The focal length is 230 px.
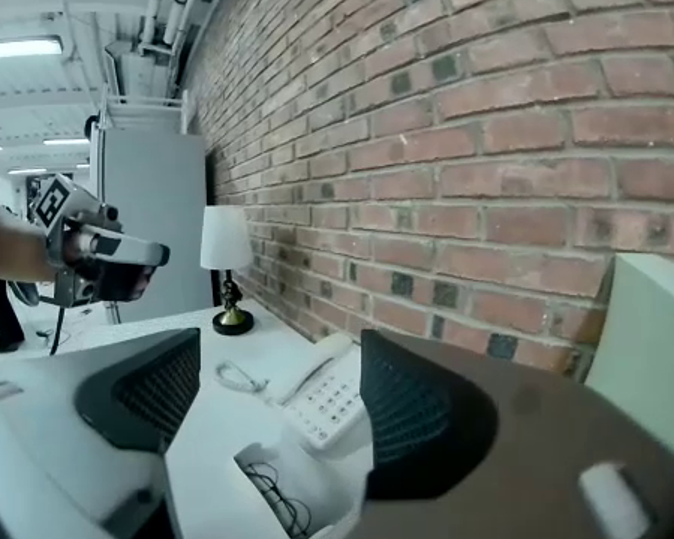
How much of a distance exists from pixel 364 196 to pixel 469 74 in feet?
0.898

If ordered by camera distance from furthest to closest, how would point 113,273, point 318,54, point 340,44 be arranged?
point 318,54, point 340,44, point 113,273

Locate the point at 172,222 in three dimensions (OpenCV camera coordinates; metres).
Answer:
(-0.760, -0.199, 0.857)

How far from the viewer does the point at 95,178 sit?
54.7cm

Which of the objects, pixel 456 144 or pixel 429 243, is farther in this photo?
pixel 429 243

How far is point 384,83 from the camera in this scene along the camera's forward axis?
331mm

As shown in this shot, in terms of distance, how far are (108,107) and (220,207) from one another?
146.7 cm

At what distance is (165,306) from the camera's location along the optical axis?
91.7 centimetres

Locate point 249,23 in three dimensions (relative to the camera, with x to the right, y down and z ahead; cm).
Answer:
(-29.5, -98.2, 52.8)

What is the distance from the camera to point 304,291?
0.633 meters

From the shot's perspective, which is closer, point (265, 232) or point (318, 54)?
point (318, 54)

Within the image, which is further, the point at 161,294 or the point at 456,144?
the point at 161,294

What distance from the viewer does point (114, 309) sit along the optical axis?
28.69 inches

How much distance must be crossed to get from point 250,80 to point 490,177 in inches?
32.84

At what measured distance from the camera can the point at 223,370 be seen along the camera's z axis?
1.556ft

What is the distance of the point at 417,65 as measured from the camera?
28.4 centimetres

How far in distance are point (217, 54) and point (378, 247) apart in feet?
4.418

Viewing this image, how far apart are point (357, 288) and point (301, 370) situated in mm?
200

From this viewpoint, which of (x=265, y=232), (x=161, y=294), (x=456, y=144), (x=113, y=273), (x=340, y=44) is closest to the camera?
(x=113, y=273)

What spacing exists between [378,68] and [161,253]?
47.1cm

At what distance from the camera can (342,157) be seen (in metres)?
0.441

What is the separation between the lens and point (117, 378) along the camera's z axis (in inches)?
1.50

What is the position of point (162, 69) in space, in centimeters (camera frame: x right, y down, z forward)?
(-158.0, -187.4, 118.3)
